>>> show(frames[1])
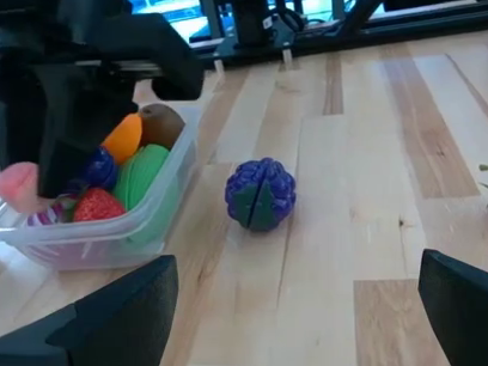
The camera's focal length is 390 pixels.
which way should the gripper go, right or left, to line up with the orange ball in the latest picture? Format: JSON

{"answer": "left"}

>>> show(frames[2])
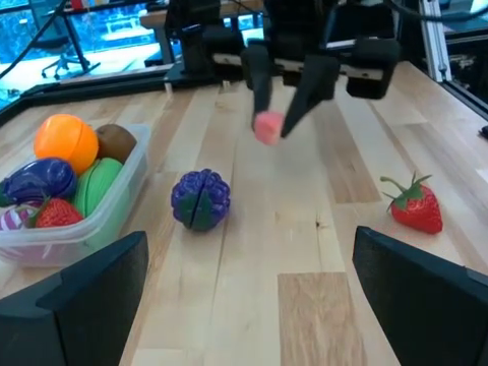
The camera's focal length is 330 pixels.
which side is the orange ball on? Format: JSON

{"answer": "left"}

